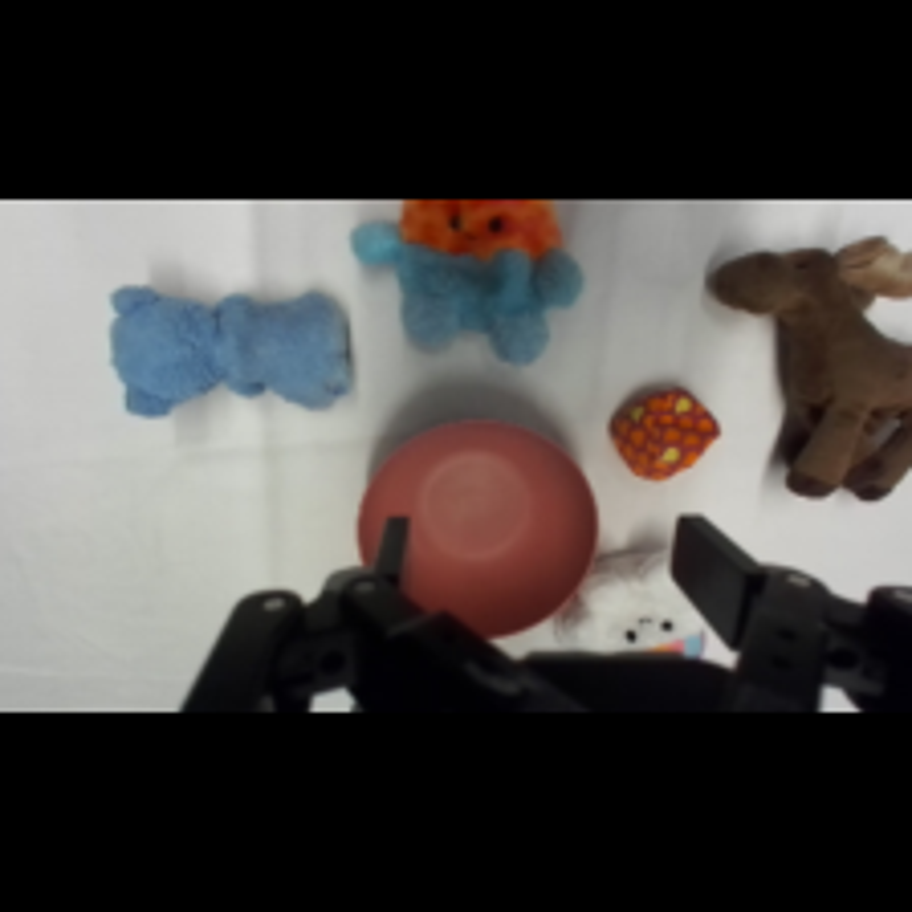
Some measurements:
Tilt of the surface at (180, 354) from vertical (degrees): 57°
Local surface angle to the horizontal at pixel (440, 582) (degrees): 34°
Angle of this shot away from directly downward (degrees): 16°
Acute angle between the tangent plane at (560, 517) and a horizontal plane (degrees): 50°
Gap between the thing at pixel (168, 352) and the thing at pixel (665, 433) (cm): 20 centimeters
